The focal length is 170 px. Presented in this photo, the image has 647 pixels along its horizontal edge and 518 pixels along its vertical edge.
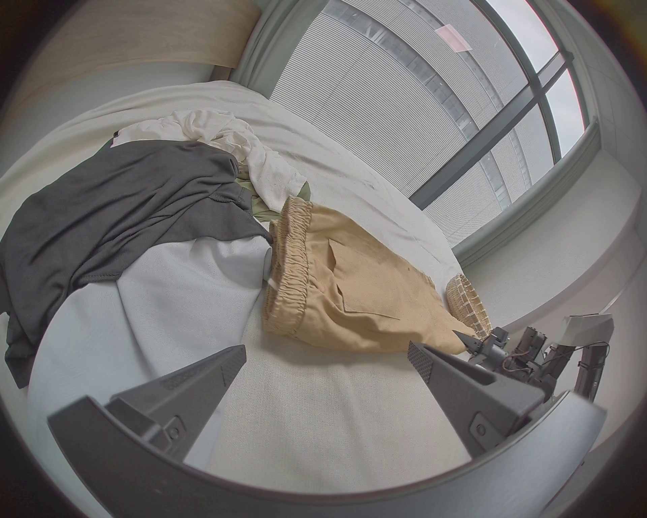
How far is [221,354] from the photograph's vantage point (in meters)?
0.071

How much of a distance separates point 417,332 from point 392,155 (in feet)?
4.205

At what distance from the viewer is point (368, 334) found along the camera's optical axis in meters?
0.179

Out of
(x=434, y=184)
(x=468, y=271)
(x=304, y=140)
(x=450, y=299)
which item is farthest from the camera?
(x=468, y=271)

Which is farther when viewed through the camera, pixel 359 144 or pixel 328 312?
pixel 359 144

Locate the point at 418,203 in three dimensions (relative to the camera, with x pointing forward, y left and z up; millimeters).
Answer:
(1276, -785, 450)

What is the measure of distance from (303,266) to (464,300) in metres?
0.511

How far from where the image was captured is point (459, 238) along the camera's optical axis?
148.7cm

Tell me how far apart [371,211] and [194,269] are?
0.486 metres

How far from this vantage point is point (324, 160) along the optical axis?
537mm

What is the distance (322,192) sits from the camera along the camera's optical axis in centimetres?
40.8

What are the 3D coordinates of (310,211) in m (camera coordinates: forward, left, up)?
(0.210, 0.014, 0.059)

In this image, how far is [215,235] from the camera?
0.526 feet

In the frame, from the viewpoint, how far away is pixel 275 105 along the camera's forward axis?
0.708 m

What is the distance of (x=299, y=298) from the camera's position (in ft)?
0.479

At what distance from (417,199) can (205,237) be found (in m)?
1.528

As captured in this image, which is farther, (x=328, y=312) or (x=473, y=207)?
(x=473, y=207)

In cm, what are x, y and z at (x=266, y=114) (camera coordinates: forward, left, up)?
(53.3, 21.6, 55.6)

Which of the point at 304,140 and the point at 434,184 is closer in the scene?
the point at 304,140

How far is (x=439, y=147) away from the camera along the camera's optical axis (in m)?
1.004

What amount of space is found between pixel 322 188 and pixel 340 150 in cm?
57.7

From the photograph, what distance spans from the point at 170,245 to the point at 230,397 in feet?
0.473

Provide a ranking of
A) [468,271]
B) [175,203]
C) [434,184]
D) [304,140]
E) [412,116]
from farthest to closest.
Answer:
[468,271] → [434,184] → [412,116] → [304,140] → [175,203]
